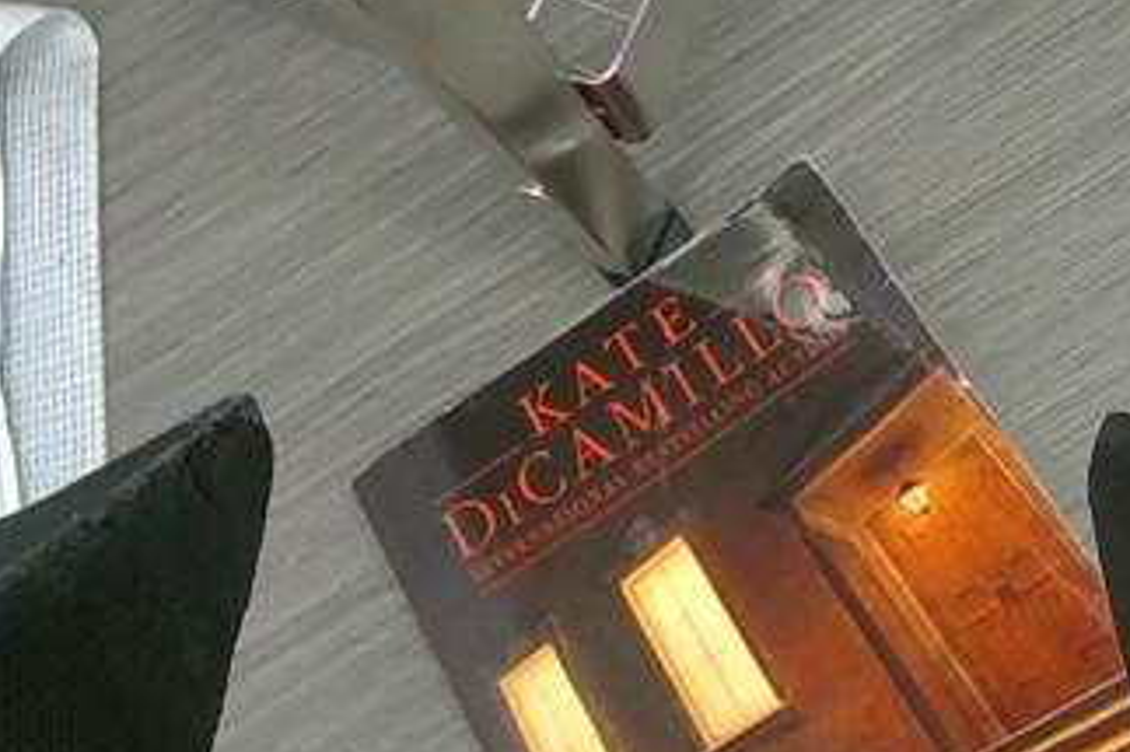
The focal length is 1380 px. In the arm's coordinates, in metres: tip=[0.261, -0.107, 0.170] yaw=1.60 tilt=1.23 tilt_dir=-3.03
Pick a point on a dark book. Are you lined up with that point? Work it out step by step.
Dark book: at (764, 613)
Where the gripper would land if it went straight down: (859, 586)
Error right in the image ≈ -0.020 m
Error up in the image ≈ -0.004 m
Image right, in the arm's axes = (cos(yaw), sin(yaw)) = (cos(1.60), sin(1.60)) = (-0.029, 1.000)
Image up, in the arm's axes = (-sin(yaw), cos(yaw)) = (-1.000, -0.029)
Move = error right × image right + error up × image up = -0.020 × (-0.029, 1.000) + (-0.004) × (-1.000, -0.029) = (0.005, -0.020) m
Target = tip + move = (0.261, -0.107) + (0.005, -0.020) = (0.266, -0.127) m
Length of the move = √(0.005² + (-0.020)²) = 0.021 m
Lined up (within 0.02 m)? 0.021 ≥ 0.02, so no
